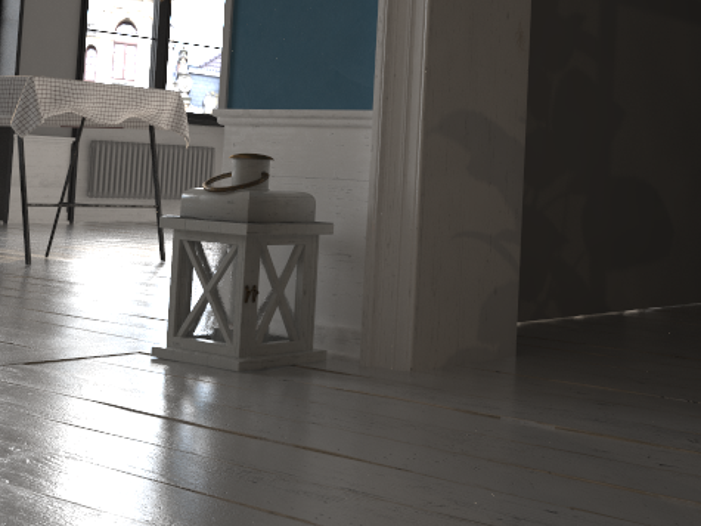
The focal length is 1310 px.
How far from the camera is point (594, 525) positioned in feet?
5.77

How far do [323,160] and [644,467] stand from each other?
4.52ft

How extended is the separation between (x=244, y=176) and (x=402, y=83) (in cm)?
43

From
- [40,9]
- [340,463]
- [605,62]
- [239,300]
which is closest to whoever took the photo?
[340,463]

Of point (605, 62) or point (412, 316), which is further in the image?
point (605, 62)

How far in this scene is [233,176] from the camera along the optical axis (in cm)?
309

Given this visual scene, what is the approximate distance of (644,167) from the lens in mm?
4662

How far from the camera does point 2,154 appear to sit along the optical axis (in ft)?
29.5

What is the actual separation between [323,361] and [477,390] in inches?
19.0

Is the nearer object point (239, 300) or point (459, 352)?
point (239, 300)

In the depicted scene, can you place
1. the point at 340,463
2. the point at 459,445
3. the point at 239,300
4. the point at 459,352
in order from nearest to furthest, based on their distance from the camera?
1. the point at 340,463
2. the point at 459,445
3. the point at 239,300
4. the point at 459,352

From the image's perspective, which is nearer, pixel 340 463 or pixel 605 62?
pixel 340 463

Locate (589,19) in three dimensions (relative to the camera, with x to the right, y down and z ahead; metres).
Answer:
(0.81, -0.82, 4.32)

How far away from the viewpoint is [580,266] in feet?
14.4

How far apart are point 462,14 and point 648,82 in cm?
177

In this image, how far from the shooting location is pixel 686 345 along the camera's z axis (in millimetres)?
3730

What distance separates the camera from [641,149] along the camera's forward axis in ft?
15.2

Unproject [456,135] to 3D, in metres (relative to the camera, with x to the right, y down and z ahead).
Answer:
(0.25, -0.30, 3.10)

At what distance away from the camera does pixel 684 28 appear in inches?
190

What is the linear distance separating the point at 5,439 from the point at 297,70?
4.59ft

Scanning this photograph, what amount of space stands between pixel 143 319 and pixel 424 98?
4.15 feet

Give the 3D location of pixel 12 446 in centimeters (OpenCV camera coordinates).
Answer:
(-52, 28, 214)

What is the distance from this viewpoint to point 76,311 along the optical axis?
401cm
